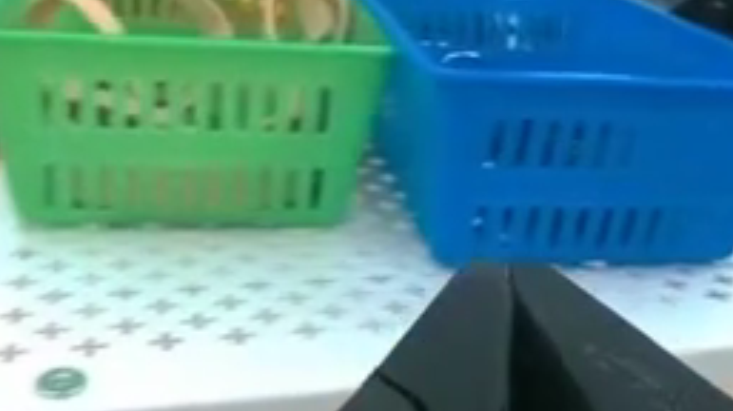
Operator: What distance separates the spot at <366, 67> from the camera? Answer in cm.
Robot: 24
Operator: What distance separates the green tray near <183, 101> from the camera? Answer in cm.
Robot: 24
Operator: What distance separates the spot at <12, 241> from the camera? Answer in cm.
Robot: 25
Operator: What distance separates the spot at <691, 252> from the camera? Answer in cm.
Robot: 26
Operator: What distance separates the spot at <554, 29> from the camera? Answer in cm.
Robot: 36
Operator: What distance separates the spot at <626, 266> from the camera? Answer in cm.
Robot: 26
